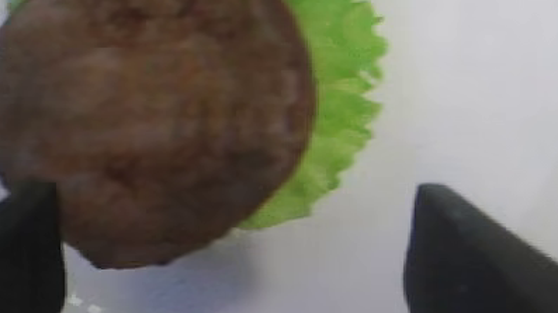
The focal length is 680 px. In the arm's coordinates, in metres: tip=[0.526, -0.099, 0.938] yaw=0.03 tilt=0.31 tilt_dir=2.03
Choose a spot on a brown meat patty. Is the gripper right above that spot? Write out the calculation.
Brown meat patty: pixel (153, 83)
Where the gripper would land: (267, 164)
Gap right in the picture ~ -0.031 m
Gap up in the picture ~ 0.021 m
Picture right, in the arm's axes = (cos(yaw), sin(yaw)) = (cos(0.03), sin(0.03)) = (1.000, 0.030)
Picture up, in the arm's axes = (-sin(yaw), cos(yaw)) = (-0.030, 1.000)
Move = gap right * picture right + gap up * picture up = -0.031 * (1.000, 0.030) + 0.021 * (-0.030, 1.000) = (-0.032, 0.020) m
New position = tip + move = (0.526, -0.099) + (-0.032, 0.020) = (0.494, -0.079) m
Length of the move = sqrt((-0.032)**2 + 0.020**2) = 0.038 m
Lined up (within 0.02 m)? 0.038 >= 0.02, so no
